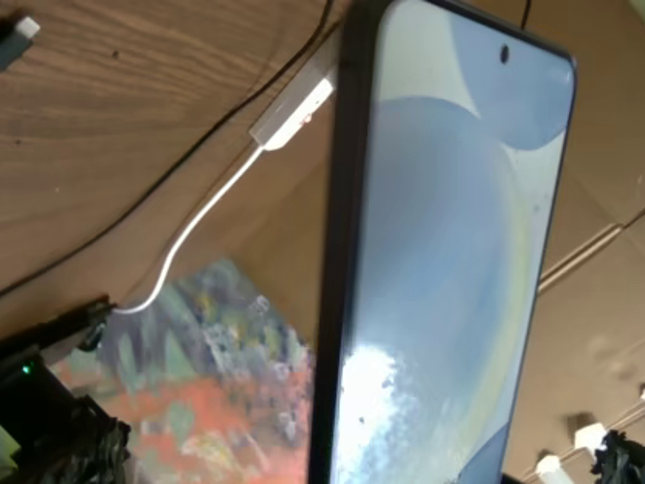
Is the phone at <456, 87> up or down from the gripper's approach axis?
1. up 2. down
1

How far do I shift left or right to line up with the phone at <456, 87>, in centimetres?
right 1.6 centimetres

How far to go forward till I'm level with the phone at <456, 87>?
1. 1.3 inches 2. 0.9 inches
2

